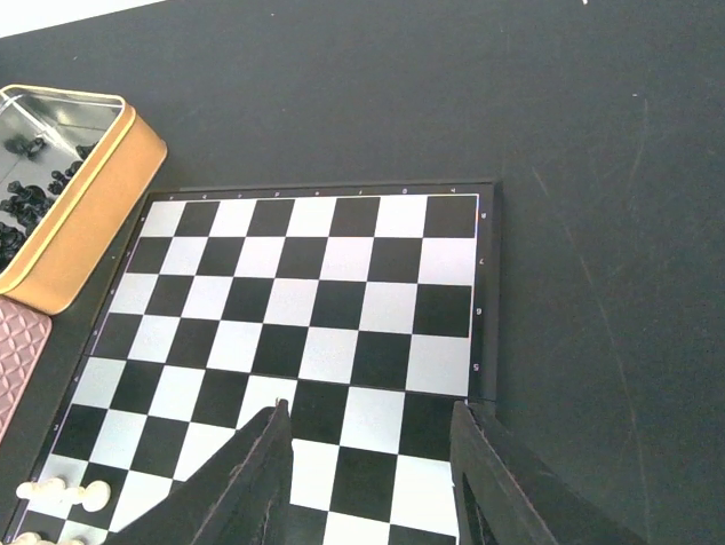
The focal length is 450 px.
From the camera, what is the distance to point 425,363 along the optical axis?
0.244 meters

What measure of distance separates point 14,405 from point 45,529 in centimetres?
10.6

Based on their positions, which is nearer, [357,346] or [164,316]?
[357,346]

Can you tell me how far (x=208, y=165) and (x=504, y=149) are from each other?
24.3 cm

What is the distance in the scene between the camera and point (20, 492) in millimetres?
244

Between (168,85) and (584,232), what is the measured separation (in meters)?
0.421

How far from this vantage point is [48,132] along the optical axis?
462 mm

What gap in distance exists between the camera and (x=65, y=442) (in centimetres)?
27.8

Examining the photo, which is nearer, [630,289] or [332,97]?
[630,289]

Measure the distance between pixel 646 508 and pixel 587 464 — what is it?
29 mm

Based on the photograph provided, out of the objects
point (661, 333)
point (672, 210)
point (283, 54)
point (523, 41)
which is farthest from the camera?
point (283, 54)

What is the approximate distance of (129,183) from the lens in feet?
1.229

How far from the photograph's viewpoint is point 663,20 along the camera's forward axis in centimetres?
33.2

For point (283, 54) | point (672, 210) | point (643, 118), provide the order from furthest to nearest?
point (283, 54)
point (643, 118)
point (672, 210)

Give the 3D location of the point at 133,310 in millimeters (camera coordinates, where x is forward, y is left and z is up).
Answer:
(312, 162, -27)

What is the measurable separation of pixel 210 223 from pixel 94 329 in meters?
0.111

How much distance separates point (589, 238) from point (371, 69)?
9.29 inches

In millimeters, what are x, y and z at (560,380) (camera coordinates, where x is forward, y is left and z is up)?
(237, -105, -57)

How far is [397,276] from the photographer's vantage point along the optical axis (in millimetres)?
272

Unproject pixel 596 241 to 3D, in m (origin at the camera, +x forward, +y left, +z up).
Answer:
(0.267, -0.140, 0.019)

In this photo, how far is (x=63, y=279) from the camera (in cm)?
34.0

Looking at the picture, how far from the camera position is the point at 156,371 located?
0.284 meters
